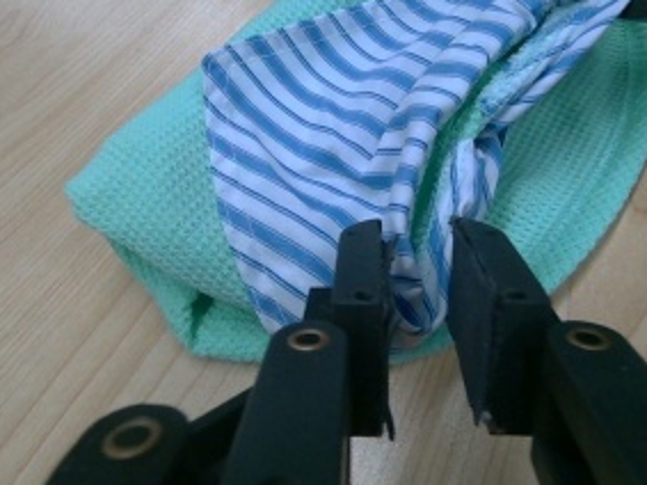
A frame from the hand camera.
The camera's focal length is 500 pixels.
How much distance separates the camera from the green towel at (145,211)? about 0.137 m
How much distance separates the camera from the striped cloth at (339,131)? about 0.127 m
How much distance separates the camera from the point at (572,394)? about 0.059 m
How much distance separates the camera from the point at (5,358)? about 0.161 m
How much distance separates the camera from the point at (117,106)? about 0.199 m
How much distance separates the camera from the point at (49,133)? about 0.201 m
